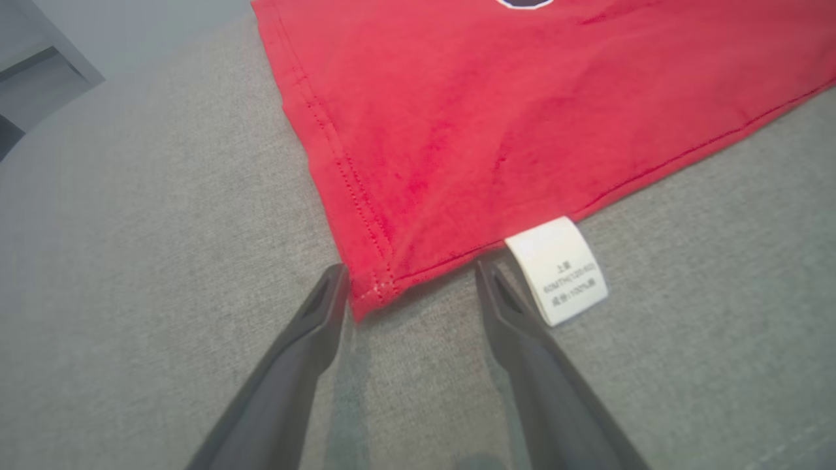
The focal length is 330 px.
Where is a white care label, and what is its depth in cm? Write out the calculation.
Position in the image: (558, 271)
Opposite edges: (539, 226), (580, 312)
Span in the image = sqrt((580 - 539)**2 + (312 - 226)**2) = 95 px
True span ~ 3.1 cm
Distance from the camera = focal length * true span / span in the image = 330 * 3.1 / 95 = 10.8 cm
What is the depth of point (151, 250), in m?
0.144
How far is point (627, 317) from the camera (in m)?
0.106
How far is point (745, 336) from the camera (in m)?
0.100
